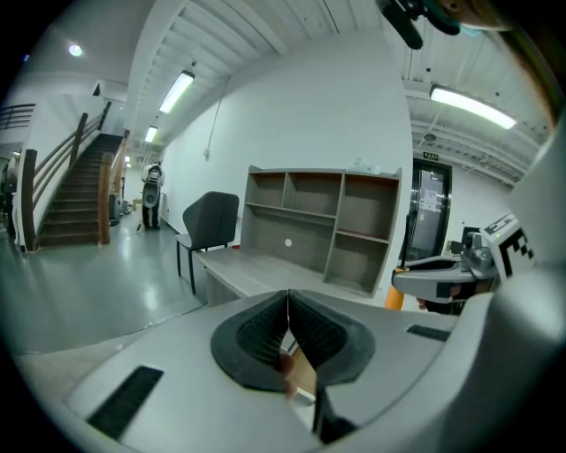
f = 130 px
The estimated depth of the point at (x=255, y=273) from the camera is 0.634 m.
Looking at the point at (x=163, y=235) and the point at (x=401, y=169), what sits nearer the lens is the point at (x=401, y=169).
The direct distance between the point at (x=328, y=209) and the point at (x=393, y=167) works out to 0.417 m.
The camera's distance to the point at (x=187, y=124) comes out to 1.871 m.
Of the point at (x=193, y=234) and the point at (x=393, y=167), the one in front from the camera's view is the point at (x=393, y=167).
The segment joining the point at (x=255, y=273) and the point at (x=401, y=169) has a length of 0.823 m.
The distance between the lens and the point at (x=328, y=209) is 0.727 m.
